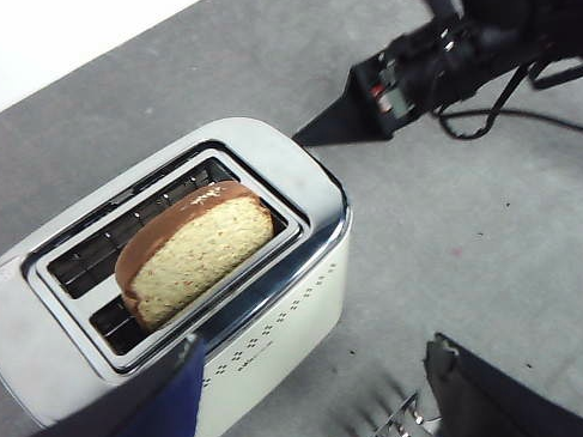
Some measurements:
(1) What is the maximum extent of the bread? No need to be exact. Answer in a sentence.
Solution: I'd put the bread at 10 cm.
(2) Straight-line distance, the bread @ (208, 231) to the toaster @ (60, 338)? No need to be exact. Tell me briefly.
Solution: approx 11 cm
